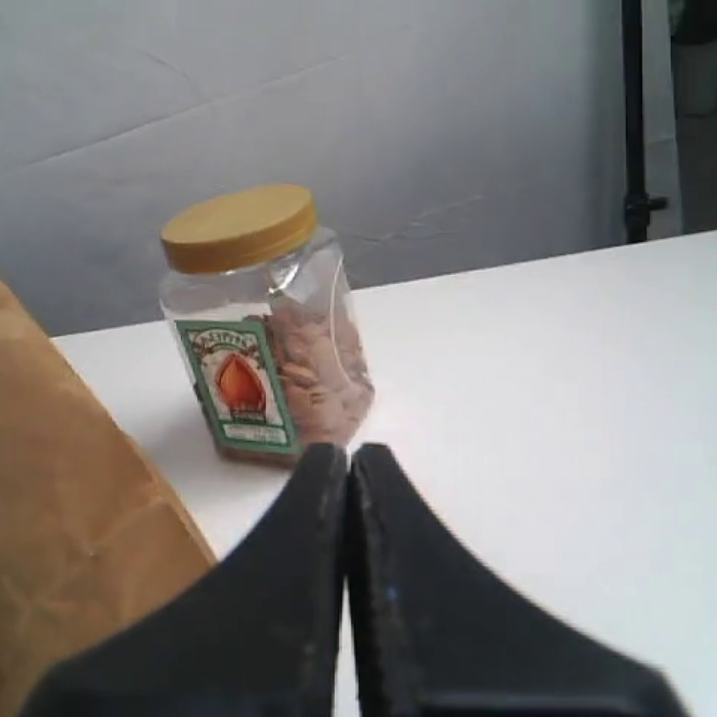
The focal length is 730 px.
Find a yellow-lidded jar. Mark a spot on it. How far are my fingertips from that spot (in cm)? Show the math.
Where the fingertips would meet: pixel (346, 536), depth ≈ 12.0 cm
Yellow-lidded jar: pixel (254, 290), depth ≈ 44.0 cm
Forward = object depth - fingertip depth = 44.0 - 12.0 = 32.0 cm
Right of the fingertips ≈ -5.1 cm
Down from the fingertips ≈ -5.7 cm
Straight-line distance = sqrt(forward^2 + right^2 + down^2) = sqrt(32.0^2 + (-5.1)^2 + (-5.7)^2) = 32.9 cm
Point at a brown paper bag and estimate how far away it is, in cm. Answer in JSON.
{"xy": [21, 534], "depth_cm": 33.0}
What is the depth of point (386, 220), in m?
1.009
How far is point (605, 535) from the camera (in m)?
0.387
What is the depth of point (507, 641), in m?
0.062
